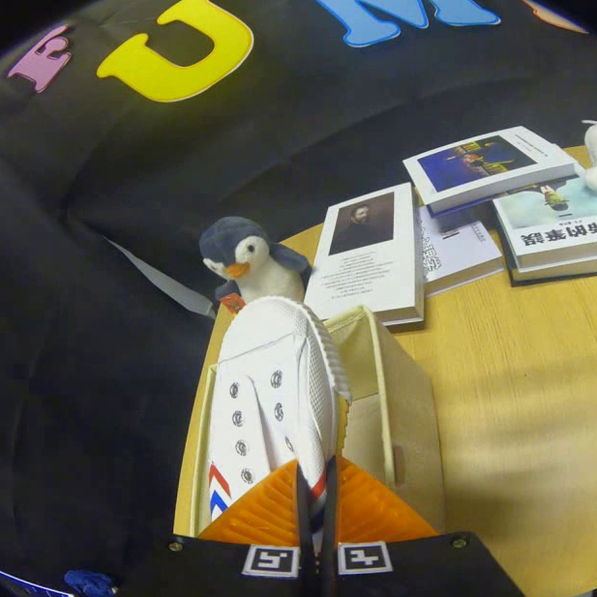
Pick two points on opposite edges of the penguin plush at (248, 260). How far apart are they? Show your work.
Real size ≈ 14.6 cm
Endpoints: (206, 266), (299, 254)
Size in the image = √((299 - 206)² + (266 - 254)²) = 94 px
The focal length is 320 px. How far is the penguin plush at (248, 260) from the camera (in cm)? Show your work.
Distance = focal length · real size / size in the image = 320 · 14.6 / 94 = 49.7 cm
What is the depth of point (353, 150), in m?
0.58
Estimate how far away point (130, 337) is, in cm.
86.7
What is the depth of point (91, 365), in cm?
73.9
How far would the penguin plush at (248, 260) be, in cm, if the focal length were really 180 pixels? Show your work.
Distance = focal length · real size / size in the image = 180 · 14.6 / 94 = 28.0 cm
